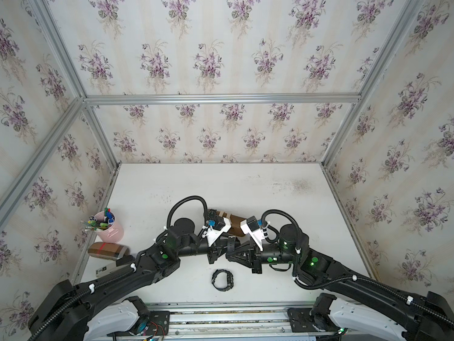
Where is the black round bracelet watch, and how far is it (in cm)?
(230, 284), 78.3 cm
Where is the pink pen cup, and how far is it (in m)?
(104, 223), 0.839 m
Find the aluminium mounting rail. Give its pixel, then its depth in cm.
(260, 320), 75.4 cm
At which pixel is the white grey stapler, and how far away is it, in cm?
(103, 266), 84.2 cm
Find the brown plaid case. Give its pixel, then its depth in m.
(107, 250), 0.866 m
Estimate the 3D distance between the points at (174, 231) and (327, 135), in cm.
95.7
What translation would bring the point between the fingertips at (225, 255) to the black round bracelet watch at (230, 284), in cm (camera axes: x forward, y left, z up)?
12.6, -2.1, -14.2
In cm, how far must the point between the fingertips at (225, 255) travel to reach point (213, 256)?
4.8
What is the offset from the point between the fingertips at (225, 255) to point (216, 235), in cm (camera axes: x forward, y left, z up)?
-3.1, 2.7, 6.5
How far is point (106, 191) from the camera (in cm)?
115.2
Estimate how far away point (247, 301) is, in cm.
79.5
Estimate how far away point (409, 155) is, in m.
0.773
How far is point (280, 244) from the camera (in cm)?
58.9
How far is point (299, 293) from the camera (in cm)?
81.4
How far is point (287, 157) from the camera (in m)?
1.242
